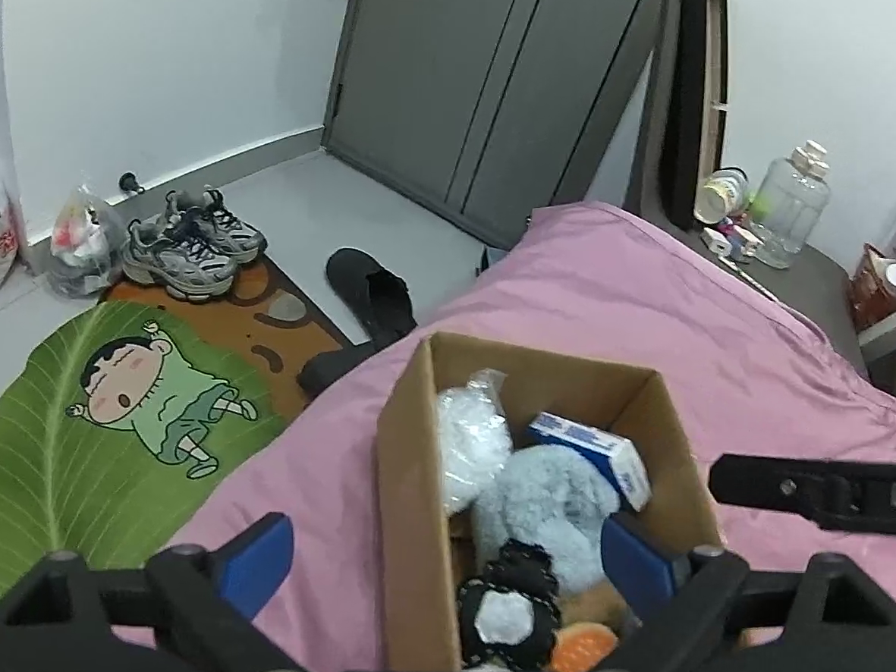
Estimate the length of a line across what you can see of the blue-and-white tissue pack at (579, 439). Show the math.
Real span ≈ 8.7 cm
Endpoints: (541, 412), (651, 491)
Span in the image = √((651 - 541)² + (491 - 412)²) = 135 px
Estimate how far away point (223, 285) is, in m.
1.040
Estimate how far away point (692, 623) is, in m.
0.073
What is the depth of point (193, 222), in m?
1.021
